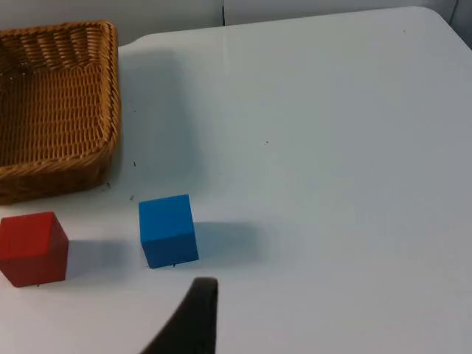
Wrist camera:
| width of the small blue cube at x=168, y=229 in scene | 5.0 centimeters |
